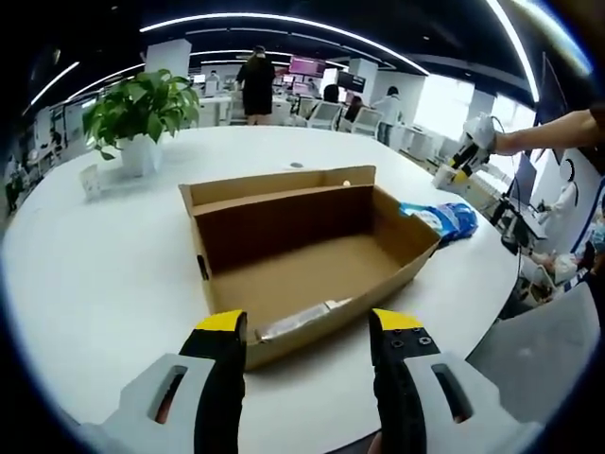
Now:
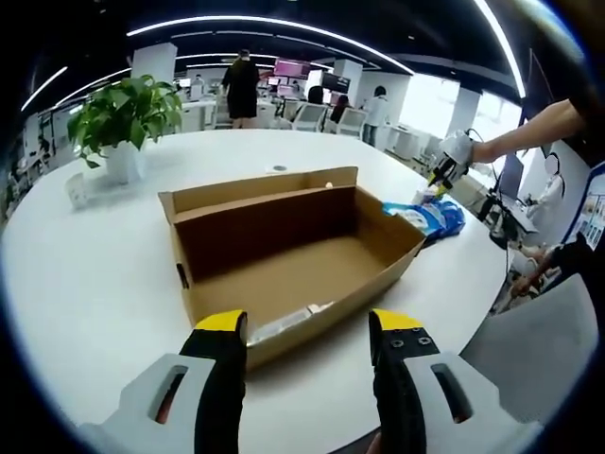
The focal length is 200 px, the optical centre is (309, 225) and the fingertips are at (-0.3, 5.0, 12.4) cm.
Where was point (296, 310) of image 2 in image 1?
[313, 306]
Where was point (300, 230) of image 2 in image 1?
[317, 227]
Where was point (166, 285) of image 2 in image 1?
[183, 277]
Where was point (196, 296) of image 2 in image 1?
[214, 289]
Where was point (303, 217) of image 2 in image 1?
[321, 214]
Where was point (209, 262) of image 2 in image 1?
[228, 255]
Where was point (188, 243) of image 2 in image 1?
[207, 236]
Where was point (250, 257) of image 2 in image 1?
[267, 252]
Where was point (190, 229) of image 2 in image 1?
[209, 222]
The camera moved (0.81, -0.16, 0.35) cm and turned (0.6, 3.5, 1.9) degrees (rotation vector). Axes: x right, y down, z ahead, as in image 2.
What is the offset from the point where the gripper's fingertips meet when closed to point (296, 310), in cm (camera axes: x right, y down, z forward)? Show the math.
Same point in image 1: (313, 306)
Lens distortion: small
Without the rotation = (313, 306) rotated by (-0.6, -3.5, -1.9) degrees = (304, 308)
Parallax in x = 304 - 296 = 8 px, too small to triangulate
Depth ≈ 22.6 cm
Right of the camera ≈ -1.6 cm
Down from the camera ≈ 10.3 cm
Offset = (right, down, depth) - fingertips = (-1.6, 10.3, 22.6) - (-0.3, 5.0, 12.4) = (-1.3, 5.3, 10.2) cm
If I closed now, would that point be between the fingertips? no
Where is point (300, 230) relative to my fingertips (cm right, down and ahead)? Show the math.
Same point in image 1: (317, 227)
Lens distortion: small
Without the rotation = (317, 227) rotated by (-0.6, -3.5, -1.9) degrees = (305, 229)
Parallax in x = 305 - 300 = 5 px, too small to triangulate
Depth ≈ 30.9 cm
Right of the camera = (x - centre x) × depth / focal length = (300 - 309) × 30.9 / 200 = -1.4 cm
Down from the camera = (y - centre y) × depth / focal length = (230 - 225) × 30.9 / 200 = 0.8 cm
Offset = (right, down, depth) - fingertips = (-1.4, 0.8, 30.9) - (-0.3, 5.0, 12.4) = (-1.1, -4.2, 18.5) cm
If I closed now, would that point be between the fingertips? no
